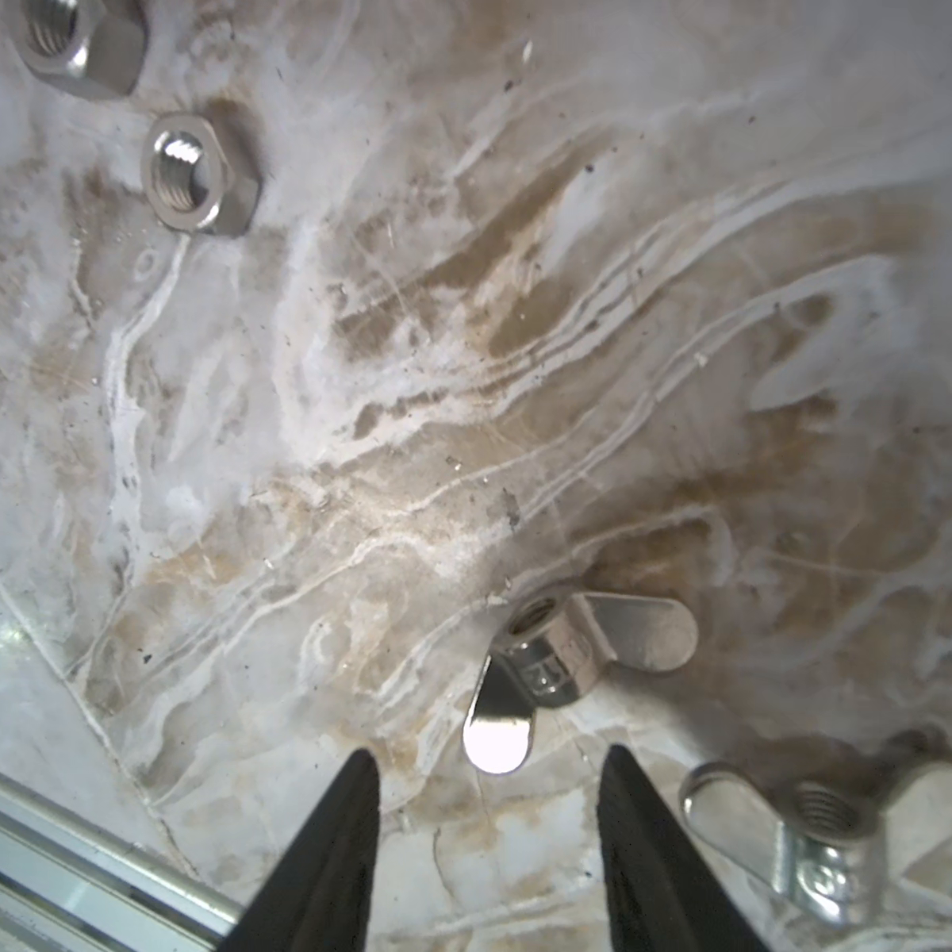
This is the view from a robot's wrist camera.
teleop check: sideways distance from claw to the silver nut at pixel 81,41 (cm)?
The horizontal offset in the image from the tool tip to the silver nut at pixel 81,41 is 8.4 cm left.
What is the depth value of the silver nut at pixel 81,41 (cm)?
Measured from the camera, the silver nut at pixel 81,41 is 10.8 cm away.
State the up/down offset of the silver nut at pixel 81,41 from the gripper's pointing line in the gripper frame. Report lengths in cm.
In the end effector frame, the vertical misalignment between the approach axis and the silver nut at pixel 81,41 is 11.3 cm up.
